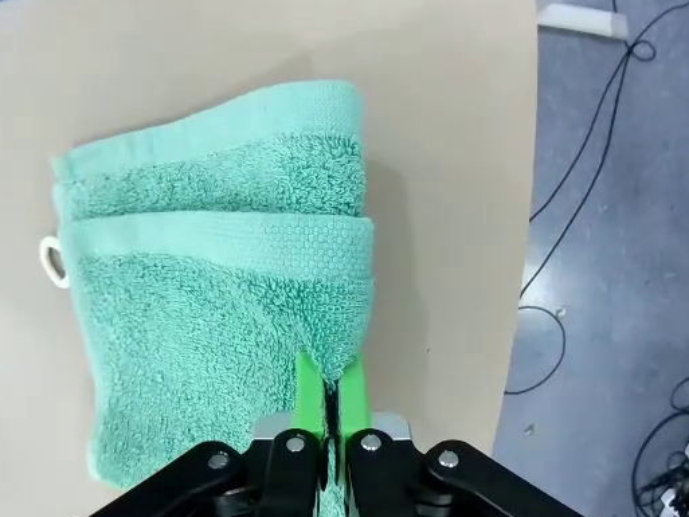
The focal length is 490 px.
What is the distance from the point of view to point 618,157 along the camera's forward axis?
1.017 metres

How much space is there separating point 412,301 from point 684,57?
47.29 inches

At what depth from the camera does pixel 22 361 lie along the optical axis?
0.838 feet

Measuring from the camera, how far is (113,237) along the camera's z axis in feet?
0.678

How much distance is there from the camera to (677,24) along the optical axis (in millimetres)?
913

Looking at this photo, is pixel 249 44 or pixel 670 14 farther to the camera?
pixel 670 14

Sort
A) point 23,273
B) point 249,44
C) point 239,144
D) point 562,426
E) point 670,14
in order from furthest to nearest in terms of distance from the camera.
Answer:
1. point 562,426
2. point 670,14
3. point 23,273
4. point 249,44
5. point 239,144

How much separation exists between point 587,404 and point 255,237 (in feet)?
4.190

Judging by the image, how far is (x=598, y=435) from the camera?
1.182 metres

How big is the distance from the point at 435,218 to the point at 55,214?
197mm

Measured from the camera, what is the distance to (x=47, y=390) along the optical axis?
258 mm

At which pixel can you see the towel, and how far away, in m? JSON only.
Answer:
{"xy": [220, 286], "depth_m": 0.185}

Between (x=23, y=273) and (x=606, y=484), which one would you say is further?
(x=606, y=484)

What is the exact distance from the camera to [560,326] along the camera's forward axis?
1.128 metres

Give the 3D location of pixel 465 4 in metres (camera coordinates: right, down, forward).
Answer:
(0.055, -0.112, 0.192)

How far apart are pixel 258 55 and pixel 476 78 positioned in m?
0.097

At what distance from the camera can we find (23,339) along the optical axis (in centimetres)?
25.1

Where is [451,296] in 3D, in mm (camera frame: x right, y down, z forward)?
(49, 17, 220)
